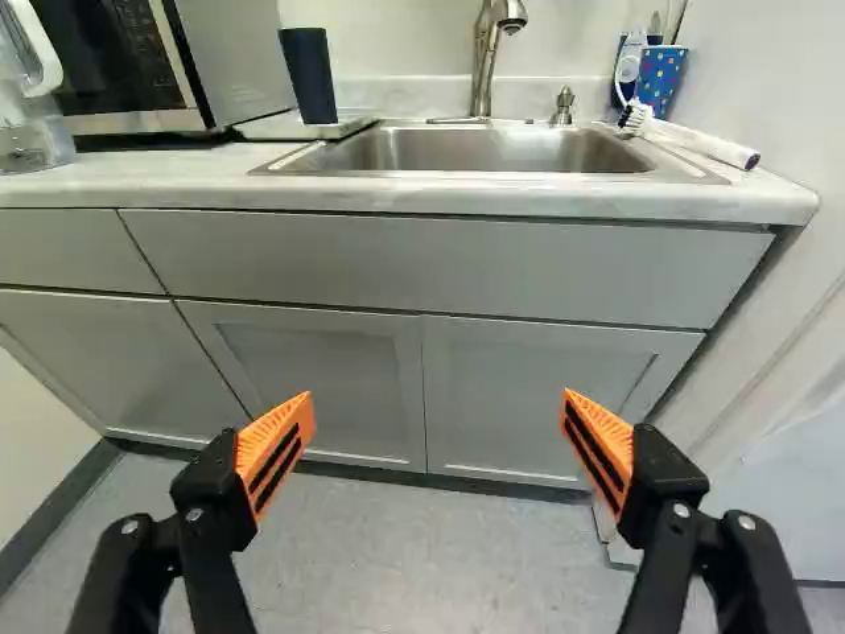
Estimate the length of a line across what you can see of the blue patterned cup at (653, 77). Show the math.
True size: about 8.1 cm
Opposite edges: (639, 73), (677, 84)
Apparent size = sqrt((677 - 639)^2 + (84 - 73)^2) = 40 px
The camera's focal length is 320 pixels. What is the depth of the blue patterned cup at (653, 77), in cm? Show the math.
Distance from the camera = focal length * true size / apparent size = 320 * 8.1 / 40 = 64.8 cm
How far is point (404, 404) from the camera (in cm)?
70.4
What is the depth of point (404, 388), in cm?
66.5
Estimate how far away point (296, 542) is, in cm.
85.4
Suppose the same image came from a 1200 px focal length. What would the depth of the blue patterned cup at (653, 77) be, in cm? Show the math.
Distance from the camera = focal length * true size / apparent size = 1200 * 8.1 / 40 = 243.0 cm
